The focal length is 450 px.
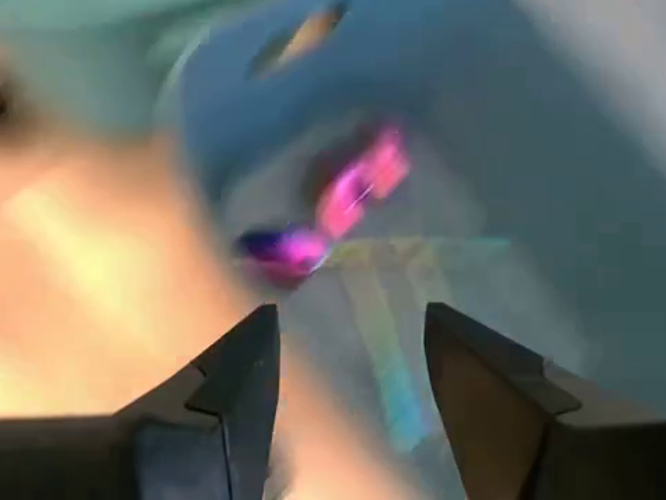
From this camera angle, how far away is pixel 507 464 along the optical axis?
7.4cm

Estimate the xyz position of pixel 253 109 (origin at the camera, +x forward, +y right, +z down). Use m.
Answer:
(0.214, -0.038, -0.067)

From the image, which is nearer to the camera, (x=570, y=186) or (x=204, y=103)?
(x=204, y=103)

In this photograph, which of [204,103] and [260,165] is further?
[260,165]

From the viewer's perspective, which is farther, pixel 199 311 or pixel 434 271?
pixel 434 271

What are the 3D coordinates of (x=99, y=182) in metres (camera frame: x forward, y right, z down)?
(0.244, -0.129, -0.037)

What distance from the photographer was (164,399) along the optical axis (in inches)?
2.42

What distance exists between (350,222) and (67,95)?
177 mm

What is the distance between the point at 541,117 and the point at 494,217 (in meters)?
0.07

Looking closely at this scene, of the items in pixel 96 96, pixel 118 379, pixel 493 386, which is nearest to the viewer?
pixel 493 386

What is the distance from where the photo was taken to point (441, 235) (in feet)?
0.97

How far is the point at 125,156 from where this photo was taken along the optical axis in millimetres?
252

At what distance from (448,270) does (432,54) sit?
12.9 centimetres

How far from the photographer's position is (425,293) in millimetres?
283

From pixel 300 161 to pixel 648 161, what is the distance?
0.18m

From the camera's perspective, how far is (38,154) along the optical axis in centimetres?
23.7

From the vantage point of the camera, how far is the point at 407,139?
30.8 centimetres

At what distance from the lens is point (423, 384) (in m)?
0.27

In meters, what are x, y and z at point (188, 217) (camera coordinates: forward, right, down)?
(0.253, -0.082, -0.018)

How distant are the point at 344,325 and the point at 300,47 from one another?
14.8 centimetres

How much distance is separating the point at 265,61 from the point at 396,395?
187 mm

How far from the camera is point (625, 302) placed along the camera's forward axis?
0.26 m

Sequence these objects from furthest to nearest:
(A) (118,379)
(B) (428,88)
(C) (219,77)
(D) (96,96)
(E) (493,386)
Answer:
(B) (428,88)
(D) (96,96)
(A) (118,379)
(C) (219,77)
(E) (493,386)
